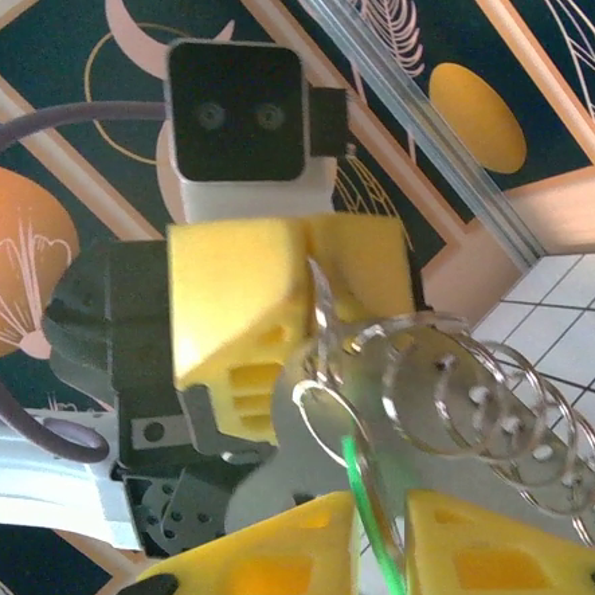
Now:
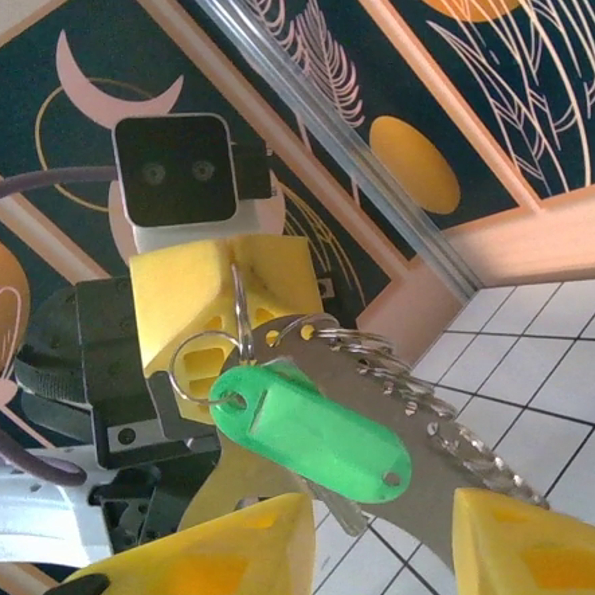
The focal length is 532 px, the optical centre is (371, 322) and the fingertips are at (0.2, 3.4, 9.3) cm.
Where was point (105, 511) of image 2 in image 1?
[127, 487]
